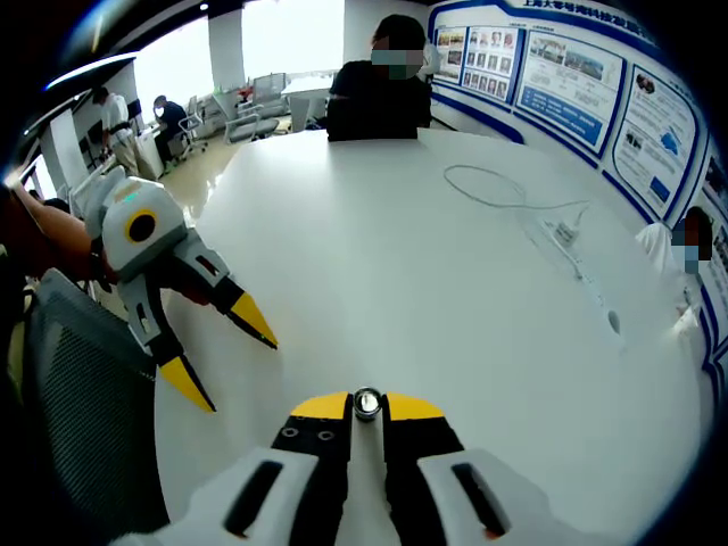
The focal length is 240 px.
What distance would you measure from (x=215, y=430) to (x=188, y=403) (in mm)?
39

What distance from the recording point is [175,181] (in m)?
1.94

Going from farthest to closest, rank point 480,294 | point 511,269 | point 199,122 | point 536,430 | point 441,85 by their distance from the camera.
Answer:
point 441,85
point 199,122
point 511,269
point 480,294
point 536,430

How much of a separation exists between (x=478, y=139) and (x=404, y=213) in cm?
55.2

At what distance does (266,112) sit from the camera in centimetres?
208.7

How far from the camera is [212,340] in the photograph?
0.629 feet

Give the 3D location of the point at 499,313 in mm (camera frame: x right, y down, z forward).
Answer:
(139, 35, 225)

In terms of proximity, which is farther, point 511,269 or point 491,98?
point 491,98

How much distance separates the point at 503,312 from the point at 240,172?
511 millimetres

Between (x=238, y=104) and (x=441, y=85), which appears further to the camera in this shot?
(x=441, y=85)

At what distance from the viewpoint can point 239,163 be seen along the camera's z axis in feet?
1.43

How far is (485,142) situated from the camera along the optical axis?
599 mm

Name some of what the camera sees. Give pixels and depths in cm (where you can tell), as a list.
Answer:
- looped cable (489,181)
- pin (367,400): 12.2 cm
- mesh chair (67,398)
- power strip (560,232): 29.5 cm
- white table (433,283): 24.6 cm
- person (382,104): 44.5 cm

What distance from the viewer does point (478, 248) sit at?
28.4cm

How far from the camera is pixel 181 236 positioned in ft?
0.52

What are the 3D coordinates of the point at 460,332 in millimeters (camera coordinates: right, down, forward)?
(87, 50, 211)

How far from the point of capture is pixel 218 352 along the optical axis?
18.6 centimetres

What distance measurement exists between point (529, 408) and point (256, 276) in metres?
0.31
